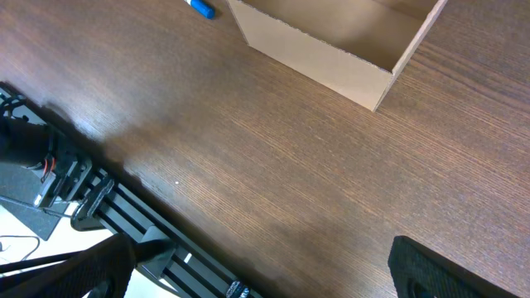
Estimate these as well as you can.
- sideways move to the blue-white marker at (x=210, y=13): 7.9 centimetres left.
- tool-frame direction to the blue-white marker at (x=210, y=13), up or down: Up.
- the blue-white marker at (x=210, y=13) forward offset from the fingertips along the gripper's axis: 36.7 centimetres.
